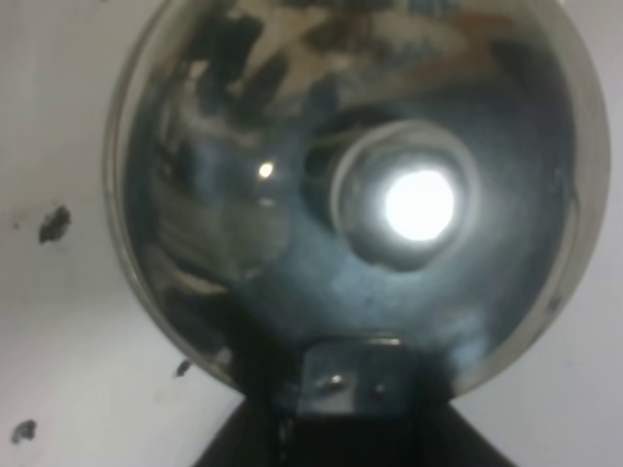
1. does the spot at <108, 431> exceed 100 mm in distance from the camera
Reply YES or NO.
YES
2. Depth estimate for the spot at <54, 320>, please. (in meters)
0.193 m
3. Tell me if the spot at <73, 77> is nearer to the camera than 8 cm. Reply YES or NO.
NO
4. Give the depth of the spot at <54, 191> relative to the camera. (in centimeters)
17.1 cm
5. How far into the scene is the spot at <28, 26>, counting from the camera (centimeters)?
14.5 cm
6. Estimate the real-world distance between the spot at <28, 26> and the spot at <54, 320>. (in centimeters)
9.3 cm
